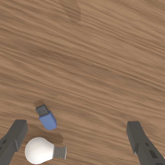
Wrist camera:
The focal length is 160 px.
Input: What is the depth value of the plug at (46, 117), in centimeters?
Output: 19.6 centimeters
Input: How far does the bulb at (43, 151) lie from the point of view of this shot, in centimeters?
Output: 19.6 centimeters
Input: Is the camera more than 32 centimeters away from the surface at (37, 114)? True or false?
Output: false
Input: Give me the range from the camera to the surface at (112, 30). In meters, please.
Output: 0.167 meters
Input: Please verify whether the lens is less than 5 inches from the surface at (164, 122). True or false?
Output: false
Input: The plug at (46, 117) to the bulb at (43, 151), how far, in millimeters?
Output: 41 millimeters
